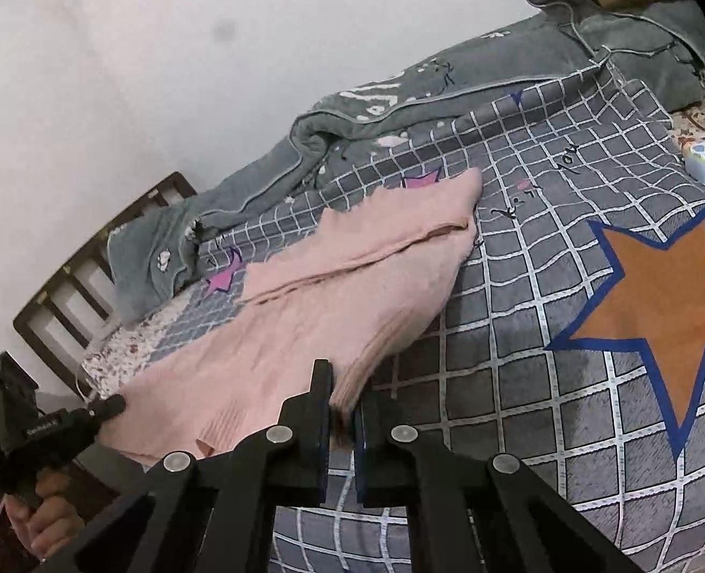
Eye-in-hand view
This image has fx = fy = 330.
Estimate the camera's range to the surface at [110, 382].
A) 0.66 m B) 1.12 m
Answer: A
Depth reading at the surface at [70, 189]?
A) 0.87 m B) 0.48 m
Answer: A
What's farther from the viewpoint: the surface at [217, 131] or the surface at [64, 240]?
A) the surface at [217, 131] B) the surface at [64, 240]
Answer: A
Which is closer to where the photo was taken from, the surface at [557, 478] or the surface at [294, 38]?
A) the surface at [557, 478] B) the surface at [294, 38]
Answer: A
